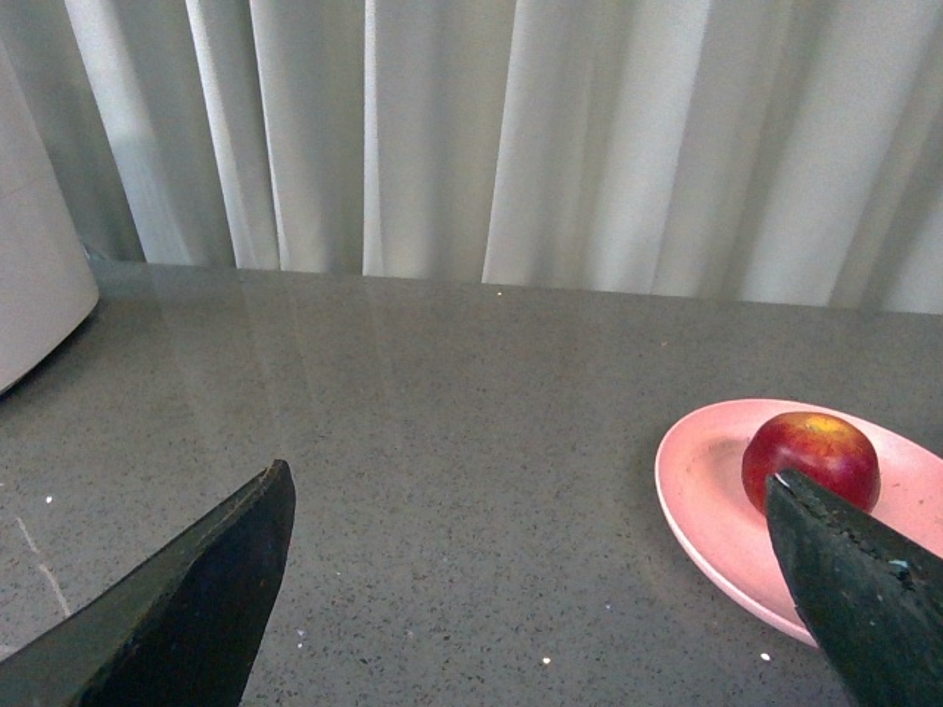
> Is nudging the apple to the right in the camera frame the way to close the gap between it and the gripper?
no
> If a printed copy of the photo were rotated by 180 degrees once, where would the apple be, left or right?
left
